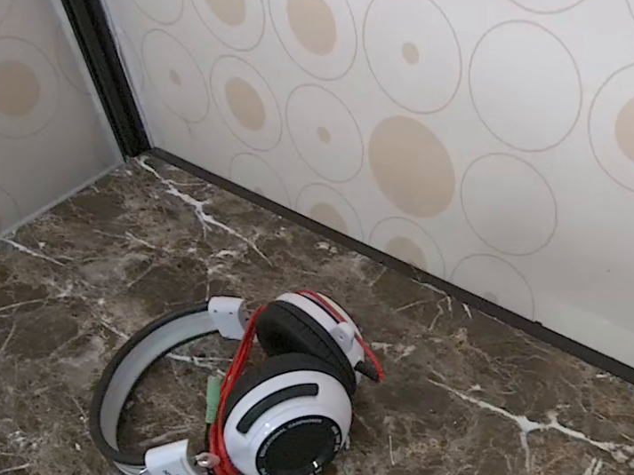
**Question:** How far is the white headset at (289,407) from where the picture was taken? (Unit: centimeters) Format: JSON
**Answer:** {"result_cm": 43.2}

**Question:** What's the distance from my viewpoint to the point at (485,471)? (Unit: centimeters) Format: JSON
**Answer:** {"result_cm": 46.3}

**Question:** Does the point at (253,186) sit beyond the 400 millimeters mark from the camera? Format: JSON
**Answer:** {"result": true}

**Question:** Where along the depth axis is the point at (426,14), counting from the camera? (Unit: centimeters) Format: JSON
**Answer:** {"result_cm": 52.9}

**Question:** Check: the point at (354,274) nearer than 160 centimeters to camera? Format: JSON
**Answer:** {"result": true}

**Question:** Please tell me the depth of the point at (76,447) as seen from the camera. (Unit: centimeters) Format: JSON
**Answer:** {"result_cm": 54.1}

